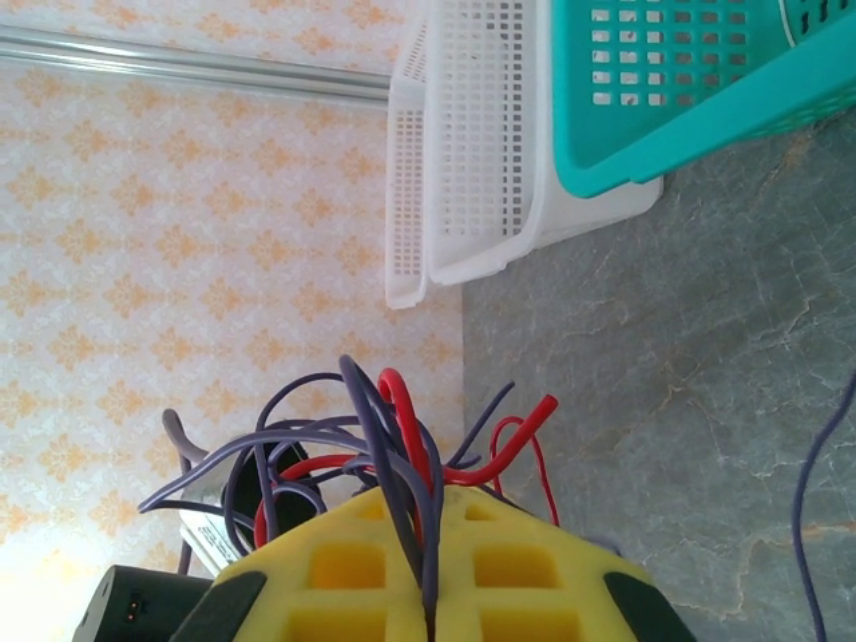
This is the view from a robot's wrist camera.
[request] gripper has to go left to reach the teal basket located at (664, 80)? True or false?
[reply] False
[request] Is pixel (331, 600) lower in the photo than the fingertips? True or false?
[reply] True
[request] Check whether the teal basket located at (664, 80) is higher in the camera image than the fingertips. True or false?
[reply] True
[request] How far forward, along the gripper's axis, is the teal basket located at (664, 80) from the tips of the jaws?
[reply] About 20.8 centimeters
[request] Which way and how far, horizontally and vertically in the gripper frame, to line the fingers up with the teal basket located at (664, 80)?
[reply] Right 11.2 centimeters / up 6.5 centimeters
